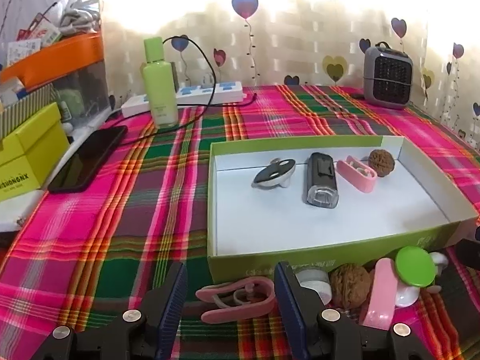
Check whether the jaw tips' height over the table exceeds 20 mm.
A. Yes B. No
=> A
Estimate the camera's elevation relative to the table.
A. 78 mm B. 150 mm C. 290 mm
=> B
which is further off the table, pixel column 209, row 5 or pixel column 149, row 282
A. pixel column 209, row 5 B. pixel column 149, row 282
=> A
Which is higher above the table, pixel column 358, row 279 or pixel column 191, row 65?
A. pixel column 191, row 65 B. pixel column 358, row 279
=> A
